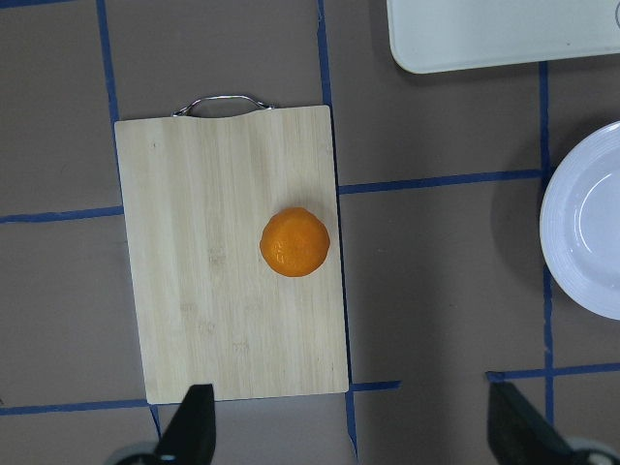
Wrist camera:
point (72, 292) depth from viewpoint (centimeters) = 53.3
point (516, 368) range from camera (centimeters) = 53.9
distance camera to point (555, 263) (centimeters) = 49.5
estimated 3D distance, point (521, 62) to point (516, 368) (centimeters) = 35.4
